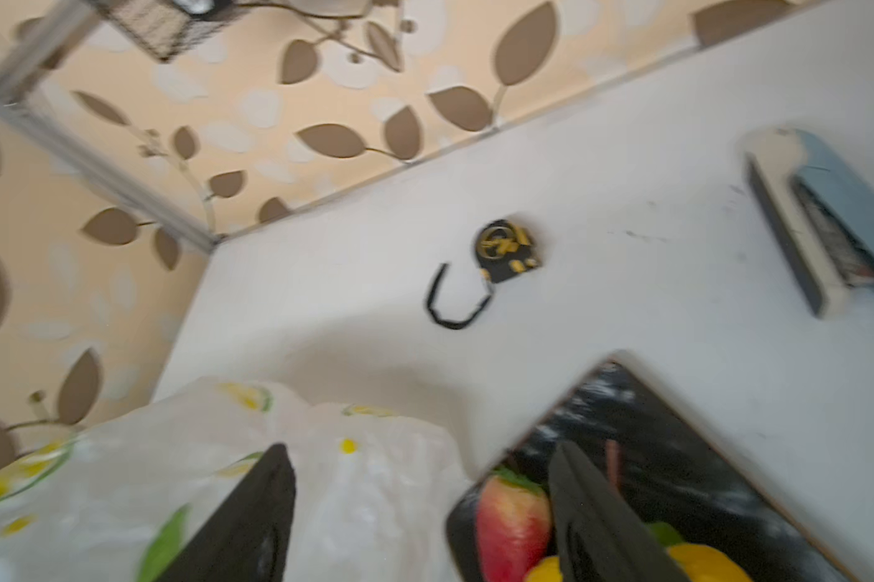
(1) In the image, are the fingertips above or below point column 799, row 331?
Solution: Below.
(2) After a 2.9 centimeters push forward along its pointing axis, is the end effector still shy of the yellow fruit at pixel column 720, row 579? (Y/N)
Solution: Y.
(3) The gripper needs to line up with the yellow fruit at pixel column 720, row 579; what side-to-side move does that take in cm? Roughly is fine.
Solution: 16 centimeters to the right.
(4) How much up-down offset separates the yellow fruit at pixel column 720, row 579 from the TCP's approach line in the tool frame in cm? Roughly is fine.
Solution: 17 centimeters down.
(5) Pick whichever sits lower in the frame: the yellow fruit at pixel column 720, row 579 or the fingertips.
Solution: The yellow fruit at pixel column 720, row 579.
